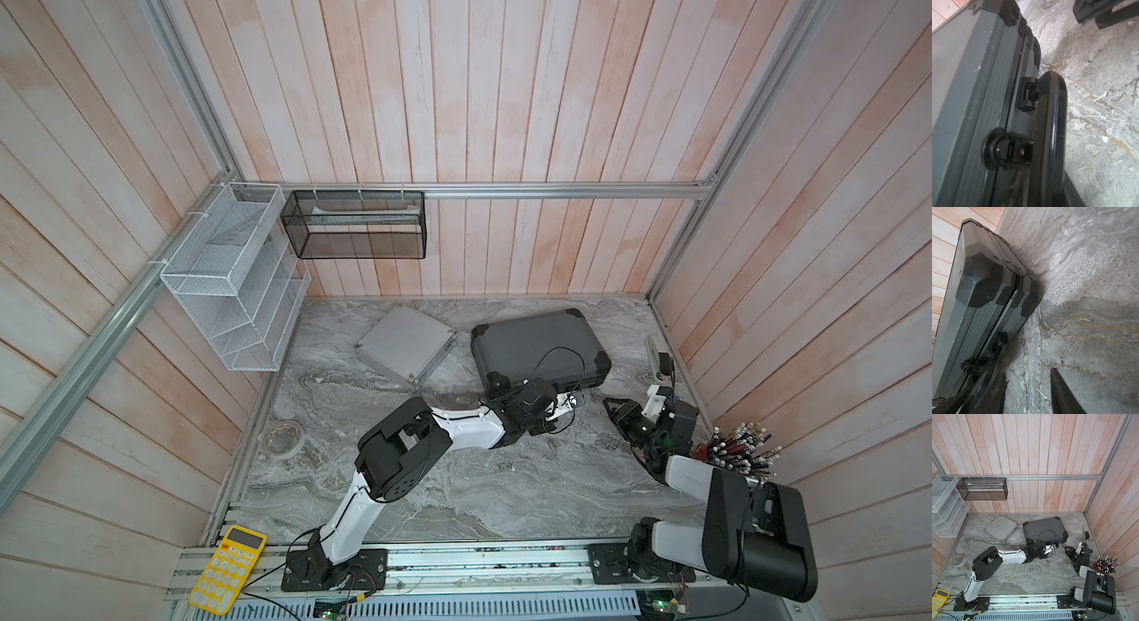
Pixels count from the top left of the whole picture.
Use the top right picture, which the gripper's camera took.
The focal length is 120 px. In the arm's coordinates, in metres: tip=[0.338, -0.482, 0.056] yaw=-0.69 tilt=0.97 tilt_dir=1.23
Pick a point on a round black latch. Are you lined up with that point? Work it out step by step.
Round black latch: pixel (1007, 150)
Spot straight below the gripper: (1057, 168)
Error right in the image ≈ -0.019 m
Error up in the image ≈ 0.014 m
Image right, in the arm's axes = (cos(yaw), sin(yaw)) = (cos(-0.69), sin(-0.69)) = (0.771, -0.637)
Image up, in the arm's axes = (-sin(yaw), cos(yaw)) = (0.637, 0.771)
Move = error right * image right + error up * image up = -0.019 * (0.771, -0.637) + 0.014 * (0.637, 0.771) = (-0.006, 0.023) m
New position = tip + move = (0.338, -0.482) + (-0.006, 0.023) = (0.332, -0.459) m
Length of the move = sqrt((-0.006)^2 + 0.023^2) = 0.024 m
Lined up (within 0.02 m)? 0.024 >= 0.02, so no
